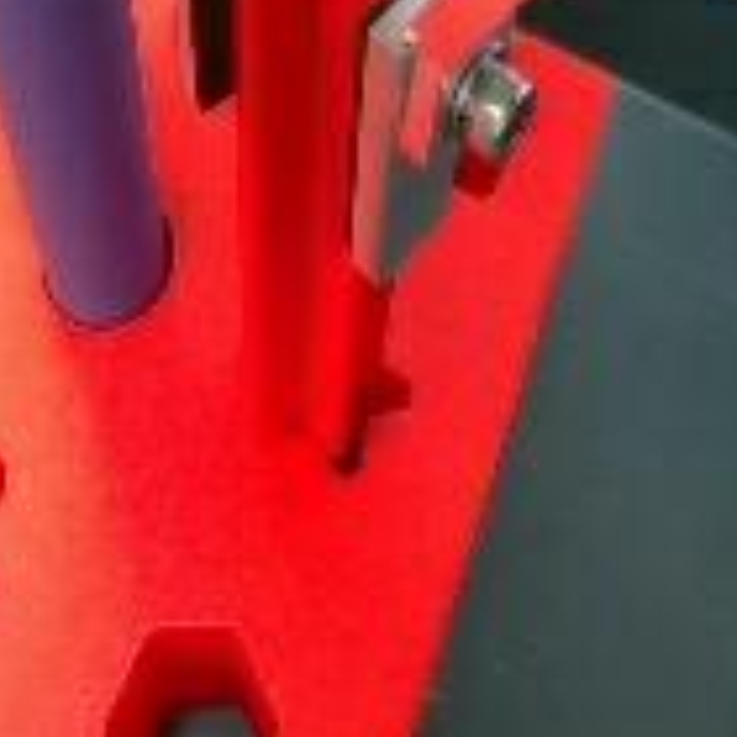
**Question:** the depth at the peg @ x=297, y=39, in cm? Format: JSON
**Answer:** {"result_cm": 12.6}

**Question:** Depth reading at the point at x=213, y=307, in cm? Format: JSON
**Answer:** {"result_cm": 21.3}

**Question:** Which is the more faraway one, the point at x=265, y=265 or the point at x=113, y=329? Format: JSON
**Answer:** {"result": "point at x=113, y=329"}

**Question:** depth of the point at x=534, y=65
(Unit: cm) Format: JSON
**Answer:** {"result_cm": 26.0}

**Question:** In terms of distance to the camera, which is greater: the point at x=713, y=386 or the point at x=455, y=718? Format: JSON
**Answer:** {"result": "point at x=713, y=386"}

